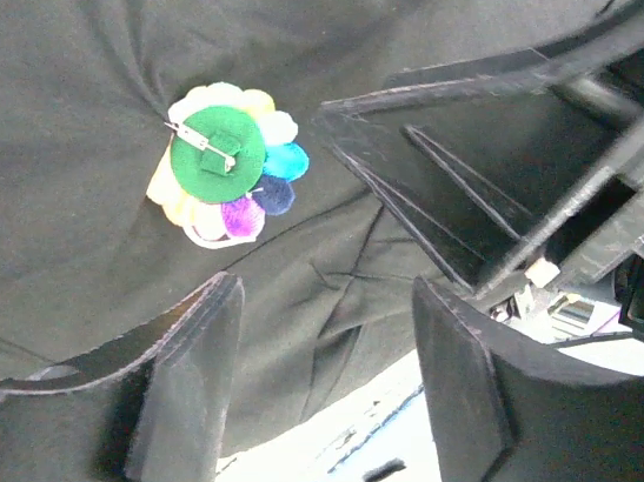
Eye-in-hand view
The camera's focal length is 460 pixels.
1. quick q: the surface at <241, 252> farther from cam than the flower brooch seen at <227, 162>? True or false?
true
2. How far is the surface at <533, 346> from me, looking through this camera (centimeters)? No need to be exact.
9 cm
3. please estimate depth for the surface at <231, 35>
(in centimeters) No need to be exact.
22 cm
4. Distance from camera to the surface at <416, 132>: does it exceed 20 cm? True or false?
false
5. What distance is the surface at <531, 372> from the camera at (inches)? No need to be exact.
3 in
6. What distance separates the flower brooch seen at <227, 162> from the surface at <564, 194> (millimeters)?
132 mm
